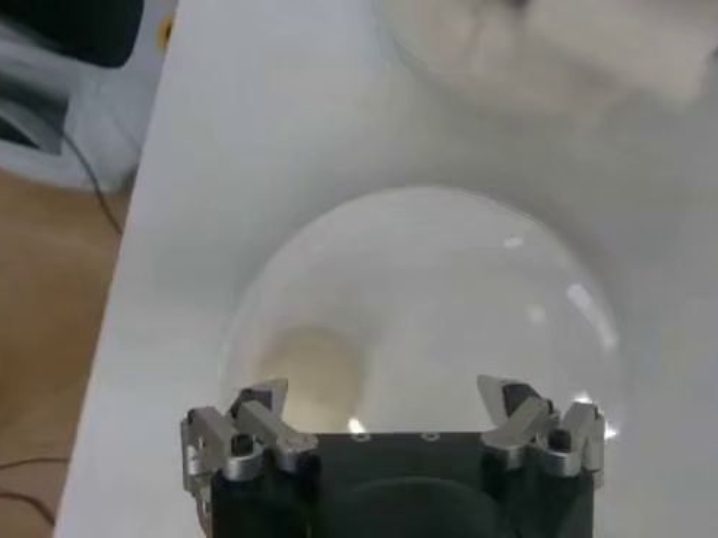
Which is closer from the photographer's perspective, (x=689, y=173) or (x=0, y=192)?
(x=689, y=173)

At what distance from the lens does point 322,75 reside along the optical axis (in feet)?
1.222

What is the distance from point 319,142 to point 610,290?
26.5 centimetres

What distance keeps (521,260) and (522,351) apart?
0.241 ft

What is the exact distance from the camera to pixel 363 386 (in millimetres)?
377

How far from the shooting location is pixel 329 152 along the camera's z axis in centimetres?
37.4

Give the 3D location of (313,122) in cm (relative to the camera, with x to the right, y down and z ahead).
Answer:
(-3.5, -11.3, 37.3)

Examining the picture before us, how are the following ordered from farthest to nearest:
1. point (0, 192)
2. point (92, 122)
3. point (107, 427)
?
point (0, 192)
point (92, 122)
point (107, 427)

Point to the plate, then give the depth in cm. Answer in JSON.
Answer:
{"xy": [475, 279], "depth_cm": 37.7}

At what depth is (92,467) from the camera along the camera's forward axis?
362 millimetres

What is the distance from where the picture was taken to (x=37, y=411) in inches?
42.14

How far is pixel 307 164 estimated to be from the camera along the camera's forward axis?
373mm

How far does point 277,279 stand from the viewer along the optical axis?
0.356 meters

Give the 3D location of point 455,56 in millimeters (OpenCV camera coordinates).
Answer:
(76, -167, 380)

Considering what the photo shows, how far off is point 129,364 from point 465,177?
29.7cm

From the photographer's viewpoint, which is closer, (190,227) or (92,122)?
(190,227)

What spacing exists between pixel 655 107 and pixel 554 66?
0.093 metres

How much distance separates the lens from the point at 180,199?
365mm
